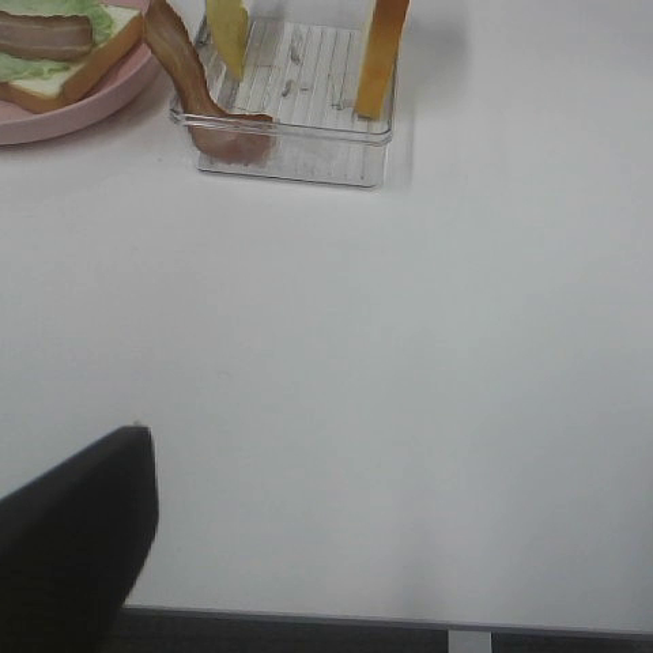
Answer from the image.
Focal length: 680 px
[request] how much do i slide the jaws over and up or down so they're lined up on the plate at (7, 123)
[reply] left by 0.235 m, then up by 0.026 m
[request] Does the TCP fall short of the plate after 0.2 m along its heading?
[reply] yes
